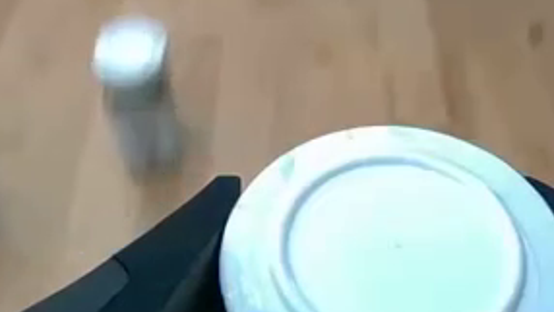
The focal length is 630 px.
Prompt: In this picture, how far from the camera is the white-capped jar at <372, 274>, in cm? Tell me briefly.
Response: About 8 centimeters.

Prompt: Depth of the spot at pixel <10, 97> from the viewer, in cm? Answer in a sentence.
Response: I'd say 51 centimeters.

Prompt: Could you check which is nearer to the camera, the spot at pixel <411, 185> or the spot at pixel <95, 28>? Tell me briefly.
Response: Closer: the spot at pixel <411, 185>

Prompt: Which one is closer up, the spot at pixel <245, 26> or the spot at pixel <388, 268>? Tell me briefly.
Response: Looks like the spot at pixel <388, 268>.

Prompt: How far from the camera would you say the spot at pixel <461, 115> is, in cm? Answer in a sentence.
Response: Its depth is about 51 centimeters.

